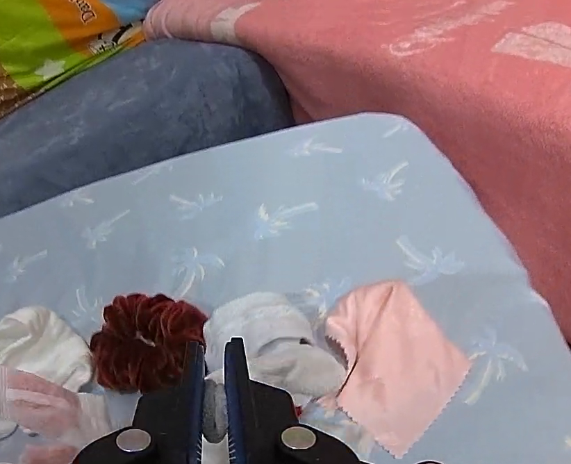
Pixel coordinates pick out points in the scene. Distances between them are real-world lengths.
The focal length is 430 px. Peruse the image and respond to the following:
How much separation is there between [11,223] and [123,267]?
218mm

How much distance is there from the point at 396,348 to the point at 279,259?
0.115 m

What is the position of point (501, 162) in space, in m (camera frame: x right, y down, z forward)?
(0.214, -0.068, 0.381)

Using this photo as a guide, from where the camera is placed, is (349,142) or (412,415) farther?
(349,142)

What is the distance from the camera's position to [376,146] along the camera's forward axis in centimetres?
38.8

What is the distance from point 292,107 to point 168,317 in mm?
588

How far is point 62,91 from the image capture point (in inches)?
31.57

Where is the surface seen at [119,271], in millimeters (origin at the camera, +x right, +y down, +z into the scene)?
(-132, 32, 326)

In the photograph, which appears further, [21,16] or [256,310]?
[21,16]

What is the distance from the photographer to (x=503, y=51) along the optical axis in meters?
0.391

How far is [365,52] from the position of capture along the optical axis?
0.477 m

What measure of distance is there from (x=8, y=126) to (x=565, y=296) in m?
0.974

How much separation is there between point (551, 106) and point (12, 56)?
3.055 feet

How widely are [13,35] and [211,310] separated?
0.797m

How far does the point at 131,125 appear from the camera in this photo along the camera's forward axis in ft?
2.027

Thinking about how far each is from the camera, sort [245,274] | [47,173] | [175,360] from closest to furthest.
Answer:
[175,360] < [245,274] < [47,173]

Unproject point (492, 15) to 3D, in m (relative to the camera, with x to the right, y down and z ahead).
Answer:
(0.296, -0.295, 0.489)

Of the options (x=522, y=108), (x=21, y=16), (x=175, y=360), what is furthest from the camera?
(x=21, y=16)

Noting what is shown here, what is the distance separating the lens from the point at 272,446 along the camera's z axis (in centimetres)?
7.8

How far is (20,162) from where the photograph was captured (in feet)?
1.850

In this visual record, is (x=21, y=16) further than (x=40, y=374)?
Yes

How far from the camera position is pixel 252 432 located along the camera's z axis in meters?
0.082

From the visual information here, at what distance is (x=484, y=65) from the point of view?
37.6cm
